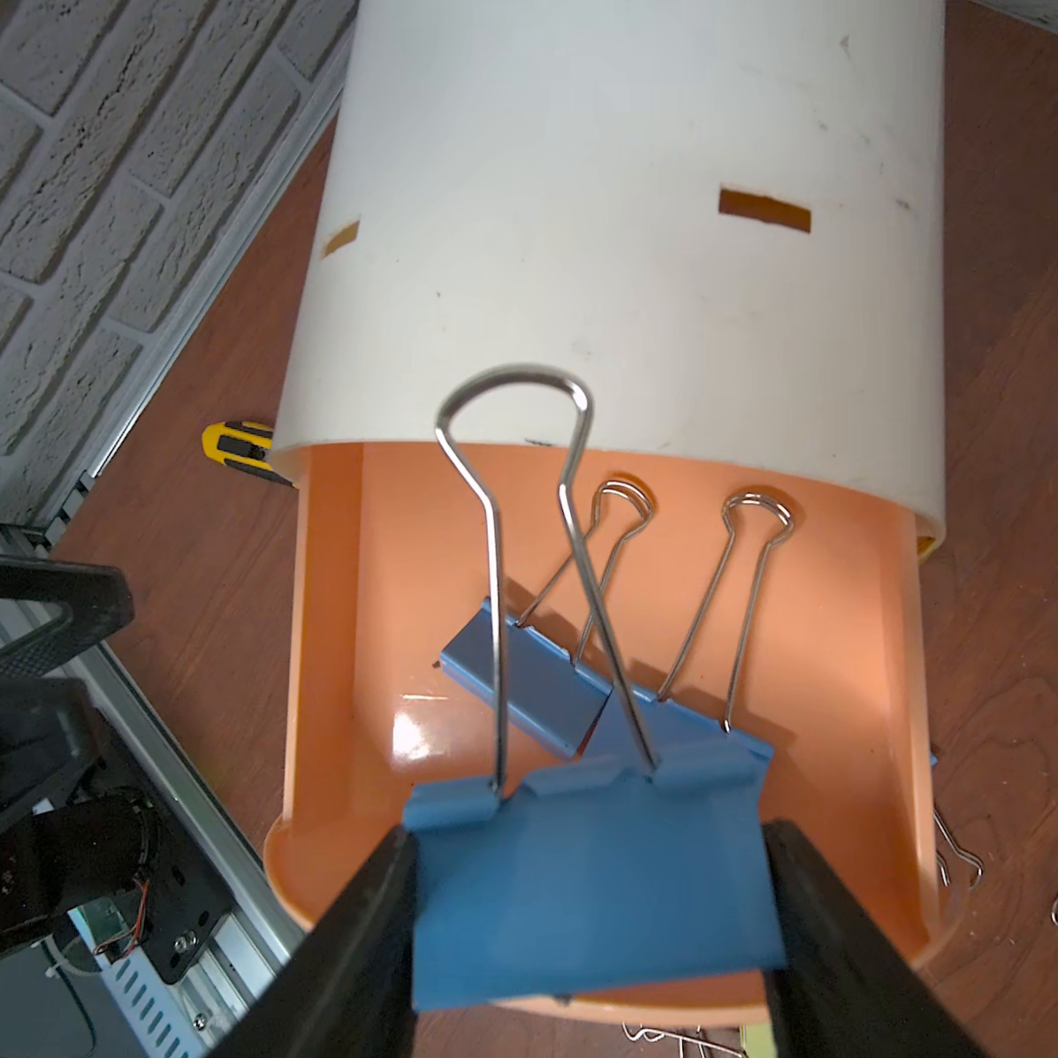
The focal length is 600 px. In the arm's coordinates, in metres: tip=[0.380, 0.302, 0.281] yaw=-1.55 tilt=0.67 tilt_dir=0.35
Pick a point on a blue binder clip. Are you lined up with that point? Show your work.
Blue binder clip: pixel (540, 908)
Where the gripper would land, going straight down: (604, 861)
Error right in the picture ≈ -0.003 m
Error up in the picture ≈ 0.000 m
Picture right, in the arm's axes = (cos(yaw), sin(yaw)) = (cos(-1.55), sin(-1.55)) = (0.021, -1.000)
Picture up, in the arm's axes = (-sin(yaw), cos(yaw)) = (1.000, 0.021)
Move = error right * picture right + error up * picture up = -0.003 * (0.021, -1.000) + 0.000 * (1.000, 0.021) = (0.000, 0.003) m
Goal = tip + move = (0.380, 0.302) + (0.000, 0.003) = (0.380, 0.305) m
Length of the move = sqrt(0.000^2 + 0.003^2) = 0.003 m
Lined up (within 0.02 m)? 0.003 < 0.02, so yes
